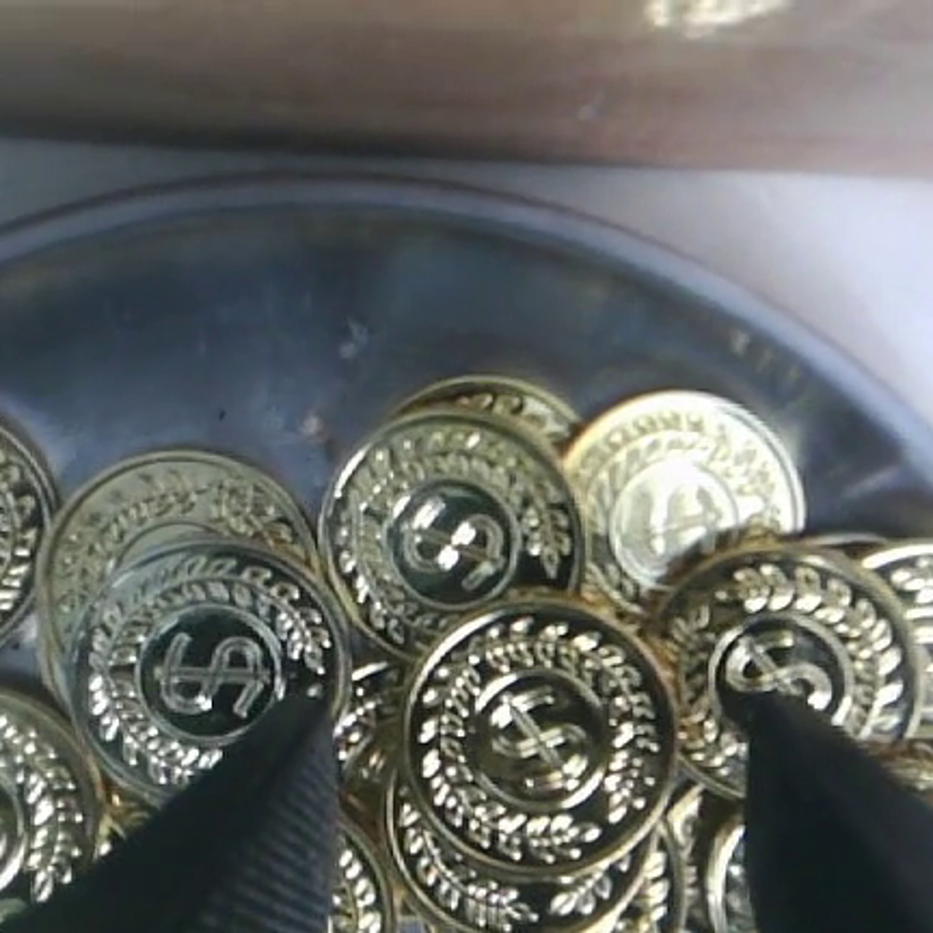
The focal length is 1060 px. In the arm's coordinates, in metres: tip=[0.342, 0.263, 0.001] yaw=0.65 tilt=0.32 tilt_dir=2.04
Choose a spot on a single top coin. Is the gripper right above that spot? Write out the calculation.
Single top coin: pixel (541, 735)
Spot straight below the gripper: (547, 761)
Error right in the image ≈ -0.001 m
Error up in the image ≈ 0.003 m
Image right, in the arm's axes = (cos(yaw), sin(yaw)) = (cos(0.65), sin(0.65)) = (0.796, 0.605)
Image up, in the arm's axes = (-sin(yaw), cos(yaw)) = (-0.605, 0.796)
Move = error right * image right + error up * image up = -0.001 * (0.796, 0.605) + 0.003 * (-0.605, 0.796) = (-0.003, 0.002) m
Goal = tip + move = (0.342, 0.263) + (-0.003, 0.002) = (0.339, 0.265) m
Distance to move = sqrt((-0.003)^2 + 0.002^2) = 0.004 m
Lined up (within 0.02 m)? 0.004 < 0.02, so yes
